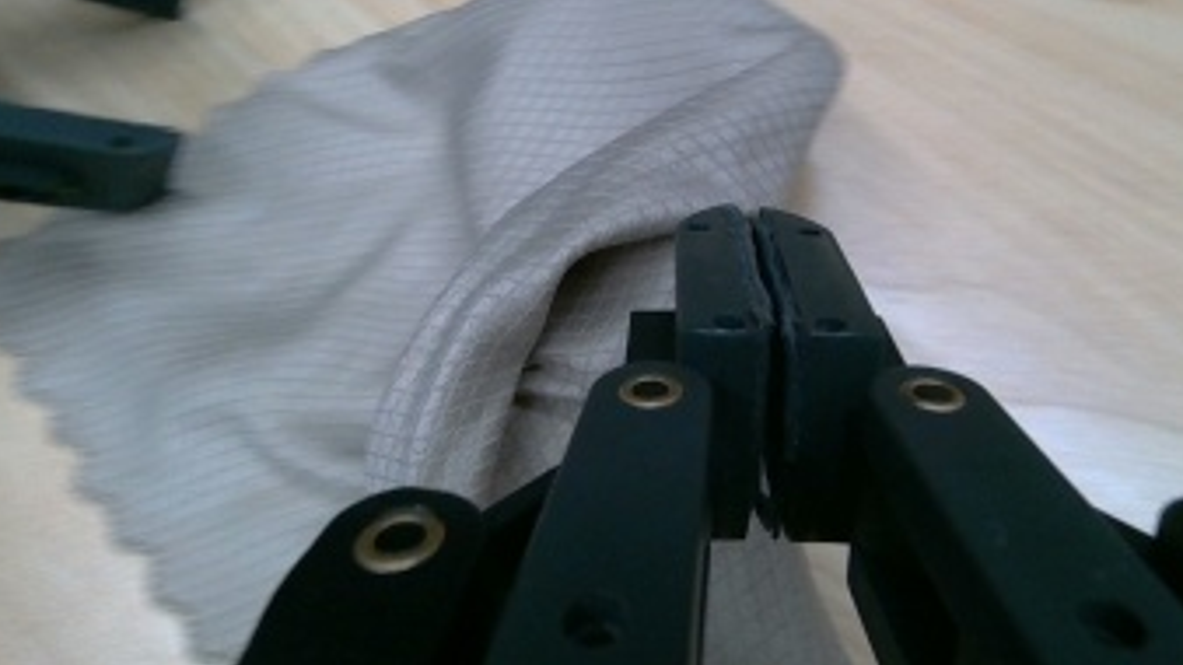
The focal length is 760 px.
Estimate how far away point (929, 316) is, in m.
0.158
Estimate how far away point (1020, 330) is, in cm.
15.5
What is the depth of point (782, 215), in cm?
11.3
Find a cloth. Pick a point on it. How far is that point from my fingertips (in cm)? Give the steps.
Where the fingertips would meet: at (745, 292), depth ≈ 11.2 cm
Cloth: at (327, 334), depth ≈ 15.7 cm
Forward = object depth − fingertip depth = 15.7 − 11.2 = 4.5 cm
Right of the fingertips ≈ -8.3 cm
Down from the fingertips ≈ 1.1 cm
Total distance = √(forward² + right² + down²) = √(4.5² + (-8.3)² + 1.1²) = 9.5 cm
